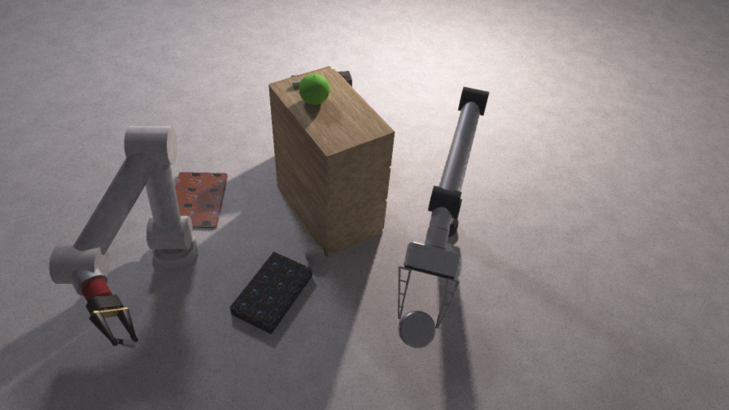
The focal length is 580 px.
[request] The can at (416,329) further away than the book at (201,197)?
[reply] no
[request] how far away is the ball at (314,254) from the camera in this shot
Measure in metres. Number only.
[reply] 1.67
[request] i need the depth for the box at (271,292)
Measure in metres. Number only.
[reply] 1.59
[request] Could you estimate how far the spot at pixel (115,144) is from the camera (metres)? Number only.
[reply] 2.02
